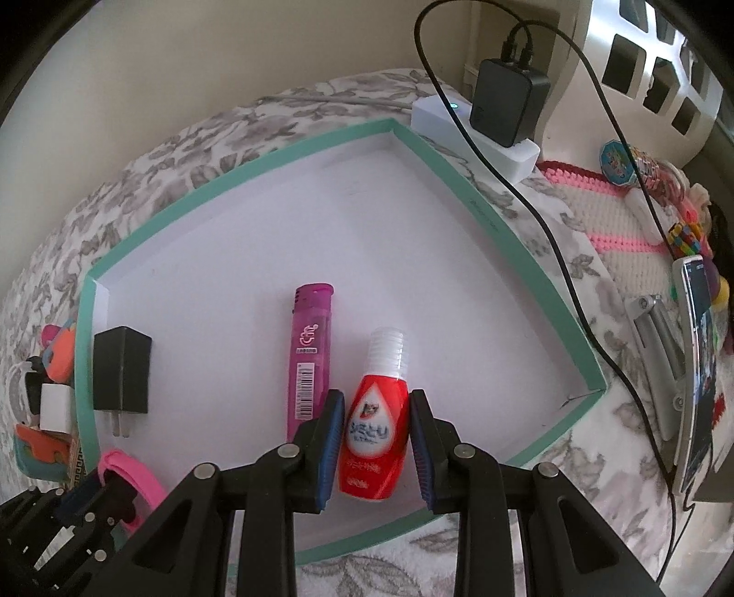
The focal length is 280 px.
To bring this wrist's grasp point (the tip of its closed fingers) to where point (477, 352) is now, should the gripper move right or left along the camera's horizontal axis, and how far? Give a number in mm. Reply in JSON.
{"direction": "right", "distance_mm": 53}

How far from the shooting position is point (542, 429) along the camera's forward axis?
0.390 ft

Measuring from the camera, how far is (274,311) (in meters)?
0.15

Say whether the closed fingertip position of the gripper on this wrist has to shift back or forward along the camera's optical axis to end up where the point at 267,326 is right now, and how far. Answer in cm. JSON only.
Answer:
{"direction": "forward", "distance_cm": 1.9}

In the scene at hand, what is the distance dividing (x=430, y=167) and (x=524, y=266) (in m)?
0.09

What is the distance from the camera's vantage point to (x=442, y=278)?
15.4 centimetres

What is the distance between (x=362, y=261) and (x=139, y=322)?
0.17 metres

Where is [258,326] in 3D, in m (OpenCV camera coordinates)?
(-0.063, 0.002, 0.148)

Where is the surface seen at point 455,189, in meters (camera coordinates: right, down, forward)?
(0.053, -0.084, 0.158)

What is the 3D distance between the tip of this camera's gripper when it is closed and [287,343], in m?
0.05

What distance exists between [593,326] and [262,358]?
200 millimetres

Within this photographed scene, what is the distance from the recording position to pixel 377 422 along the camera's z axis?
0.10 meters

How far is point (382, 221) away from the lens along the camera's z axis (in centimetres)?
17.1

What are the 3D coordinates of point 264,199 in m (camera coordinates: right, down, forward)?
(-0.080, -0.093, 0.185)

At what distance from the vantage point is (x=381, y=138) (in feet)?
0.62

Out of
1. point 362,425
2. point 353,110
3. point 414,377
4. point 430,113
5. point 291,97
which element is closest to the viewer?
point 362,425

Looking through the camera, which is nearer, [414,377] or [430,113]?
[414,377]

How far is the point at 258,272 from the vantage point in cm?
16.1

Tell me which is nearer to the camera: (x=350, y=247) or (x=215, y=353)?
(x=215, y=353)

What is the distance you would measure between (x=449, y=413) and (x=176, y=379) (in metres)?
0.16

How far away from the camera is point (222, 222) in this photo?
0.591ft

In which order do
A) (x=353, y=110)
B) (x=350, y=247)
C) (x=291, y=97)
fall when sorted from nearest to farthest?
(x=350, y=247), (x=353, y=110), (x=291, y=97)

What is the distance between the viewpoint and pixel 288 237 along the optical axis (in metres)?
0.17

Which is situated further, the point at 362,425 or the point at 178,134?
the point at 178,134

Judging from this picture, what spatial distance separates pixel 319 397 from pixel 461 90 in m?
0.52

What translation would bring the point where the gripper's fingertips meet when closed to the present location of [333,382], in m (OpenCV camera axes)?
(-0.020, -0.008, 0.006)

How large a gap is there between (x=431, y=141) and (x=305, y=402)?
230 millimetres
